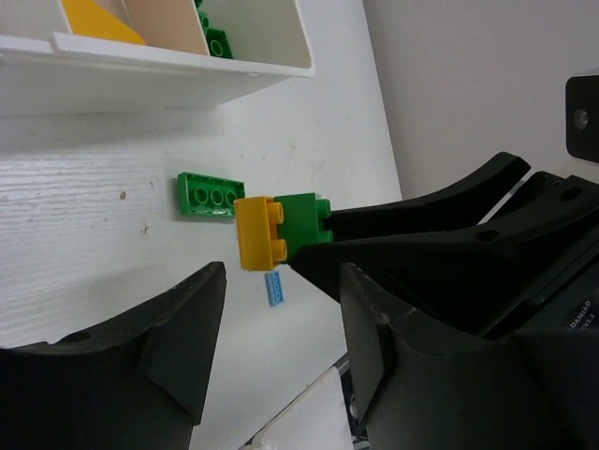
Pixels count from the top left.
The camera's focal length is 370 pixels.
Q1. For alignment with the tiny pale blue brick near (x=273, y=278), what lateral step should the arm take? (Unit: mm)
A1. Left: 20 millimetres.

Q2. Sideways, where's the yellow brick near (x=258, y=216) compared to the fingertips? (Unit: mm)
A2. Left: 13 millimetres.

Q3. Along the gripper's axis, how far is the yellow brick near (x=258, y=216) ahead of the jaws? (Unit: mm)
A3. Roughly 23 millimetres.

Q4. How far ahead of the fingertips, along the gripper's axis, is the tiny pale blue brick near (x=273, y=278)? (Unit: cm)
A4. Roughly 10.3 centimetres.

